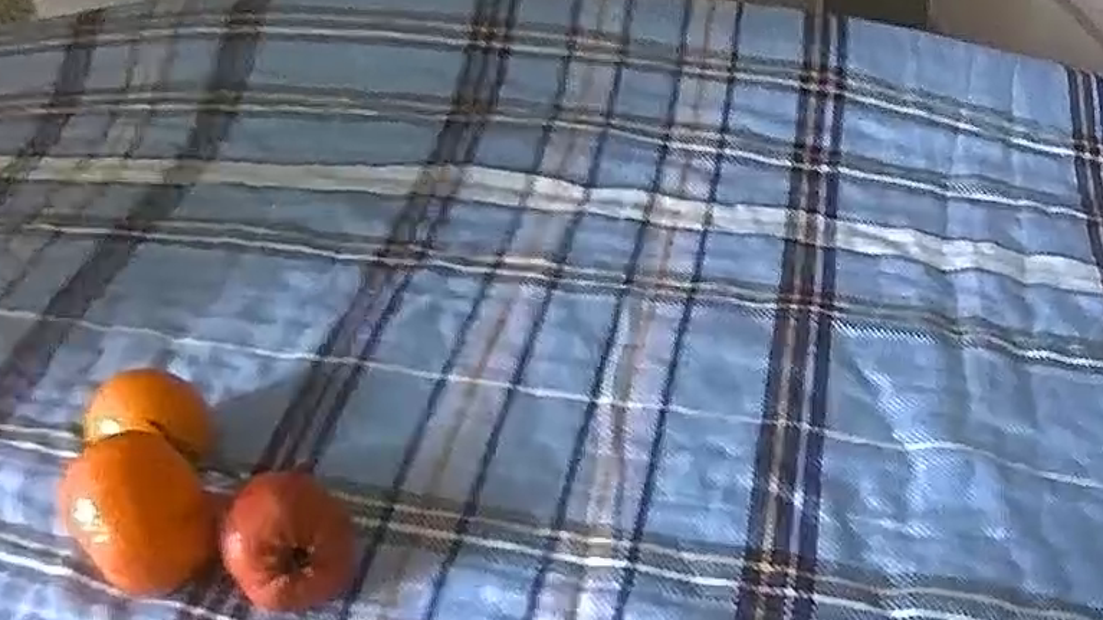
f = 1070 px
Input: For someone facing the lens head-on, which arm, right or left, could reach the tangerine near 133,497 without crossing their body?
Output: Right.
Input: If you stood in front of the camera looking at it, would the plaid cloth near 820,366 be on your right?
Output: No.
